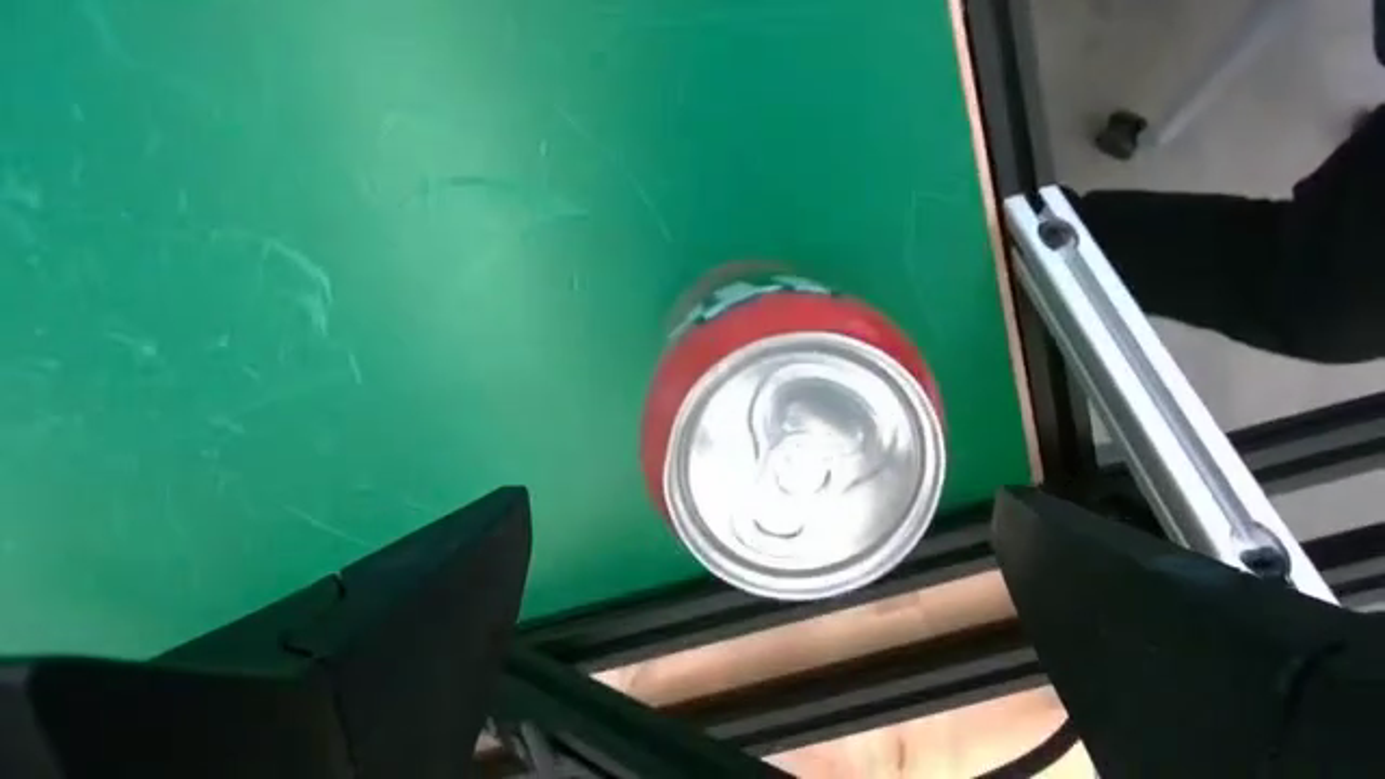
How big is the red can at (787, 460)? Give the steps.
Real span ≈ 7.1 cm
Endpoints: (737, 584), (853, 299)
Apparent span = √((853 - 737)² + (584 - 299)²) = 308 px
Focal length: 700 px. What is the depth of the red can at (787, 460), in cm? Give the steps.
Distance from the camera = focal length × real span / apparent span = 700 × 7.1 / 308 = 16.1 cm
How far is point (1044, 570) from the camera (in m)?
0.093
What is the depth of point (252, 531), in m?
0.263
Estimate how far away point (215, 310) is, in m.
0.245
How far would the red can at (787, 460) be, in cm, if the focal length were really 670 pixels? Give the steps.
Distance from the camera = focal length × real span / apparent span = 670 × 7.1 / 308 = 15.4 cm
